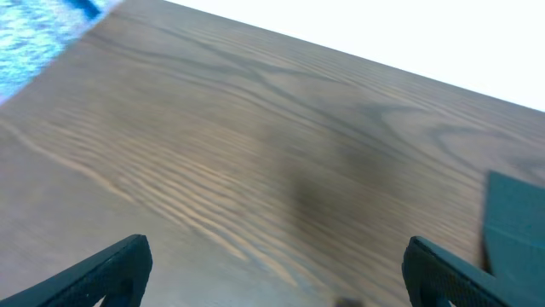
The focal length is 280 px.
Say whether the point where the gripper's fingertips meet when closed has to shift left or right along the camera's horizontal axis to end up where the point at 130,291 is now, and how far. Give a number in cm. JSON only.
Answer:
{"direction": "left", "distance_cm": 4.4}

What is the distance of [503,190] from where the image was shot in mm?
331

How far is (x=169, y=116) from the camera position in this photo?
0.402 metres

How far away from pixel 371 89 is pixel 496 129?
174 mm

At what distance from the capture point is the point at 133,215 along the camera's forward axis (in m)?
0.334

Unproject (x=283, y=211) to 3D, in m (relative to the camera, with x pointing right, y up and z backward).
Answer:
(0.011, -0.068, -0.330)

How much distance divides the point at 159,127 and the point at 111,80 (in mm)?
135

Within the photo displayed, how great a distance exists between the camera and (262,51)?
459mm

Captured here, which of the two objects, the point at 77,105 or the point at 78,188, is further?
the point at 77,105

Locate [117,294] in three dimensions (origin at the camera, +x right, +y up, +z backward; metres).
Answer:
(-0.046, -0.042, -0.081)

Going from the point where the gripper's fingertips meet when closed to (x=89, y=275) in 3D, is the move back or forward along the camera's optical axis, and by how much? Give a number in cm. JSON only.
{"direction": "back", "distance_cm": 2.9}

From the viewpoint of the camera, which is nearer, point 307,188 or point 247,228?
point 247,228

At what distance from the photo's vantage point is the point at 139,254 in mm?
89

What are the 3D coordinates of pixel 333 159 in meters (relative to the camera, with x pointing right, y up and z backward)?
(0.076, -0.007, -0.360)

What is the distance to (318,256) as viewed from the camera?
0.304 m

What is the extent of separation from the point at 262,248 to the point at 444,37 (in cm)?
36.3

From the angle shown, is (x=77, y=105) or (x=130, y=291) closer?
(x=130, y=291)

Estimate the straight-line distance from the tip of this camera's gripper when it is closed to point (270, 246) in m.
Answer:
0.227

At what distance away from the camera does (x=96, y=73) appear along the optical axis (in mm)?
450

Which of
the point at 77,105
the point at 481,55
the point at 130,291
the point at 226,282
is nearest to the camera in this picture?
the point at 130,291

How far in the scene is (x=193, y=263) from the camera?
0.305m

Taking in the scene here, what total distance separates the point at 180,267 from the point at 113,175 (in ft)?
0.509

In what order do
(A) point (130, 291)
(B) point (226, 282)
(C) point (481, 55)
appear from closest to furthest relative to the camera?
1. (A) point (130, 291)
2. (B) point (226, 282)
3. (C) point (481, 55)

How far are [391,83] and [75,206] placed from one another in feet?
1.526

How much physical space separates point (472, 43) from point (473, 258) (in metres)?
0.271

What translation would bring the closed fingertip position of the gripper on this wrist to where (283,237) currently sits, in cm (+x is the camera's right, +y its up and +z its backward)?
(1.2, -6.1, -22.0)

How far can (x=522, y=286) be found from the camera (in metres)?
0.255
